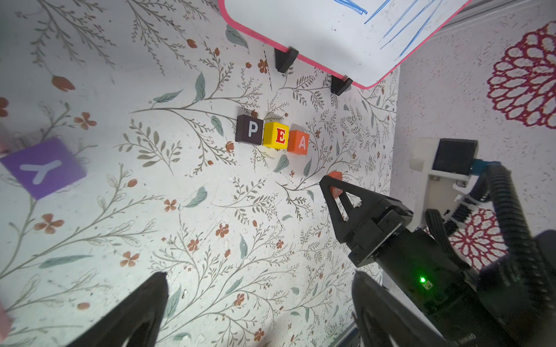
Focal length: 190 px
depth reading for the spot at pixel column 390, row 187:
63.3 centimeters
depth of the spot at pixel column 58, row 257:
14.9 centimeters
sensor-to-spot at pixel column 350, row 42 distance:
26.8 centimeters
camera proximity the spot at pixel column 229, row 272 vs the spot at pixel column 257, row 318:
The spot at pixel column 229, row 272
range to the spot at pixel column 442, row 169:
18.0 centimeters
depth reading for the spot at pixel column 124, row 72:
16.6 centimeters
